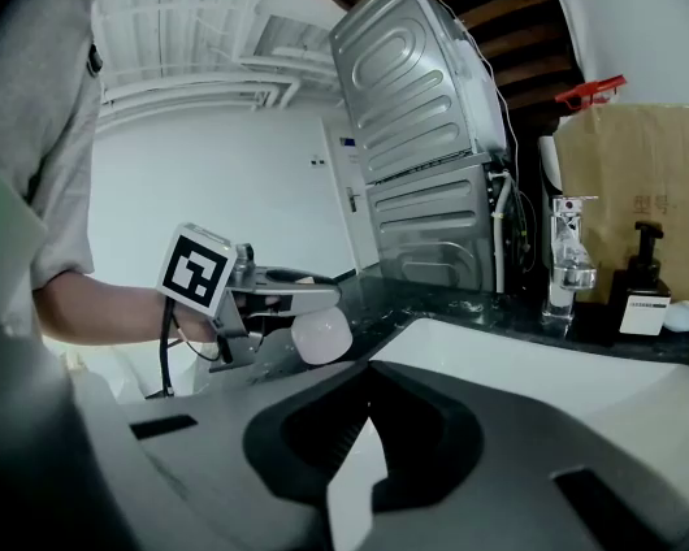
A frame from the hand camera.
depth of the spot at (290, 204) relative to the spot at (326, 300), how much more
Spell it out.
One hundred eighty-five centimetres

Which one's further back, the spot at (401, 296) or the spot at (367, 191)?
The spot at (367, 191)

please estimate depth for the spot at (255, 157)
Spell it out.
One hundred seventy-nine centimetres

